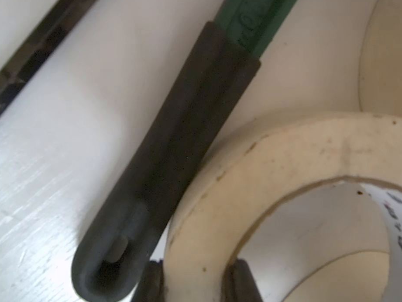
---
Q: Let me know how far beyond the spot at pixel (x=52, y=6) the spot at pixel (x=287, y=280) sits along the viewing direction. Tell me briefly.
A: That's about 8.4 centimeters.
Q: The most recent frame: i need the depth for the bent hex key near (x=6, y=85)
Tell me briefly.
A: Roughly 8.8 centimeters.
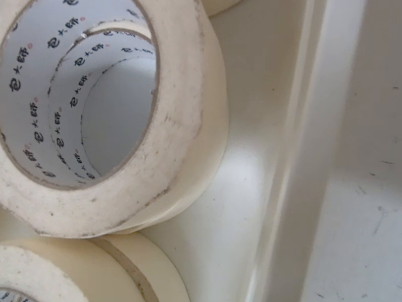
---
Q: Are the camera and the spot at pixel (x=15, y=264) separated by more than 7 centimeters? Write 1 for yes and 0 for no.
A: 1
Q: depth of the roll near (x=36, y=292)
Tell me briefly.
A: Estimated at 10.8 centimeters.
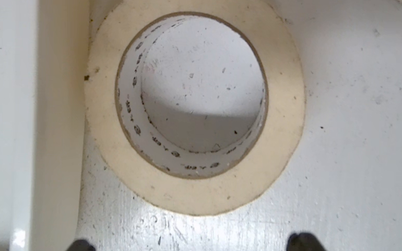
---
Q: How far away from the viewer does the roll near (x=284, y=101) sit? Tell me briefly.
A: 17.5 centimeters, roughly.
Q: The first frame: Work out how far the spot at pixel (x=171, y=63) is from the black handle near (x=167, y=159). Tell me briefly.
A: Looks like 3.3 centimeters.
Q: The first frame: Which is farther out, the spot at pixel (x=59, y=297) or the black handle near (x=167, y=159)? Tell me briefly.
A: The spot at pixel (x=59, y=297) sits farther back.
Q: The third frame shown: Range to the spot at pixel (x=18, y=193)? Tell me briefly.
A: Estimated at 14.0 centimeters.
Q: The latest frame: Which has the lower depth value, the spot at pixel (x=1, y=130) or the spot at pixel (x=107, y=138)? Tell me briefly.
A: The nearer one is the spot at pixel (x=107, y=138).
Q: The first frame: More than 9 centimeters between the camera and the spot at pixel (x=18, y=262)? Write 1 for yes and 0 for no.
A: 1
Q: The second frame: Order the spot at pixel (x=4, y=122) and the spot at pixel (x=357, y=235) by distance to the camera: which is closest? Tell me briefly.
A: Going with the spot at pixel (x=4, y=122).
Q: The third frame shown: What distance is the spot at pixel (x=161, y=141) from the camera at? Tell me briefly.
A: 21.7 centimeters or so.
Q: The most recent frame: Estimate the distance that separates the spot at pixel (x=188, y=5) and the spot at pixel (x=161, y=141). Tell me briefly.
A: Somewhere around 8.1 centimeters.
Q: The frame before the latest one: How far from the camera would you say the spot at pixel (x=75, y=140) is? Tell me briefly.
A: The depth is 16.2 centimeters.
